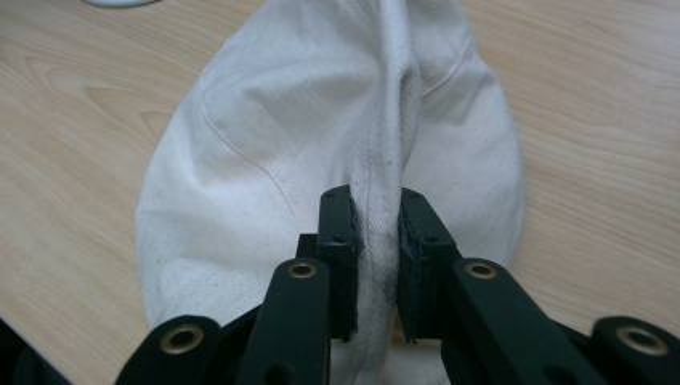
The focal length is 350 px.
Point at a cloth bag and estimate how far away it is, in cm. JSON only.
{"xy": [345, 95], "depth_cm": 15.6}
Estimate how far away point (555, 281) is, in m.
0.17
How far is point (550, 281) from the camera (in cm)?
16.6
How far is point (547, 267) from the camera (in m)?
0.17
